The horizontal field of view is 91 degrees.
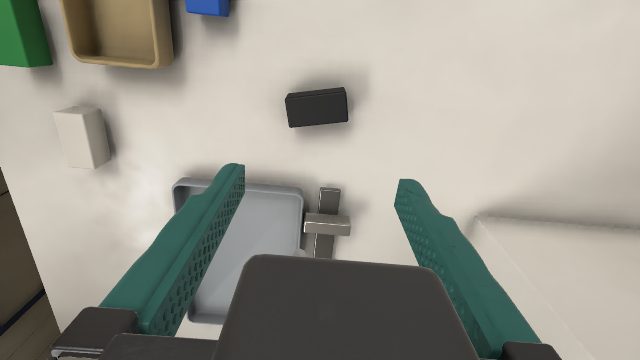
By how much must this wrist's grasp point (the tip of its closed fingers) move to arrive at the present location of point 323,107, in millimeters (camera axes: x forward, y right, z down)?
(137, 3, -73)

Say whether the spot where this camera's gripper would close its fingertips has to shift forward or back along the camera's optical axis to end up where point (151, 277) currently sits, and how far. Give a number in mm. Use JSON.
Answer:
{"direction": "back", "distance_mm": 84}

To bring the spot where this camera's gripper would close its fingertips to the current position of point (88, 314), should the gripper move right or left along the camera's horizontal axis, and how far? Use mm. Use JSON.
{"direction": "left", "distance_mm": 52}

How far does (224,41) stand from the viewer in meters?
0.31

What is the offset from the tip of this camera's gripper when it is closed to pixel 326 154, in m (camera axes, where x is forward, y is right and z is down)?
(0.189, 0.007, -0.032)

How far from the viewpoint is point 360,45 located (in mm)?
309

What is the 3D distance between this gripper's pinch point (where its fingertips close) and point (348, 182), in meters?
0.21

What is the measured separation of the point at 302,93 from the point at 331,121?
0.135 feet

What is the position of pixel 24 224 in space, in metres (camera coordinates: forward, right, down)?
(0.403, -0.379, 0.057)

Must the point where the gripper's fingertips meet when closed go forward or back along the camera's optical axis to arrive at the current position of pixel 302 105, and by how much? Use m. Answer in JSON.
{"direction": "forward", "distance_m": 0.136}

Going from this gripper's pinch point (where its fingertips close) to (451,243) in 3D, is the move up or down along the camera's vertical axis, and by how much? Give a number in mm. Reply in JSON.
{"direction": "down", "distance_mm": 20}

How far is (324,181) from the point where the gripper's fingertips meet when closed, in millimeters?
203

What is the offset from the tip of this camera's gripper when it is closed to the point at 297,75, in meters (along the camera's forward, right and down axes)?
(0.153, -0.024, -0.110)

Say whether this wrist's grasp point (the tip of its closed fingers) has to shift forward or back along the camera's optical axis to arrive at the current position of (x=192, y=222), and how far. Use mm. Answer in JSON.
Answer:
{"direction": "back", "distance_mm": 59}

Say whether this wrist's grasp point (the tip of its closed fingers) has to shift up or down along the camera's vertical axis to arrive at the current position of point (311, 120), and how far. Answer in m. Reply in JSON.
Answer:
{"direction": "up", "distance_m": 0.062}

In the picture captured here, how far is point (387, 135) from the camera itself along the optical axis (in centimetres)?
34.7

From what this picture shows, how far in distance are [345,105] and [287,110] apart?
0.06 metres

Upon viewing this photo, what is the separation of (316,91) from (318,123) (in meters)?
0.03

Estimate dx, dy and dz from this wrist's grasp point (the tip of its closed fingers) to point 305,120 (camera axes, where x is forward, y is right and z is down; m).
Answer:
(0.142, -0.015, -0.062)

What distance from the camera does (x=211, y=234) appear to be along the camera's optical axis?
0.12 metres
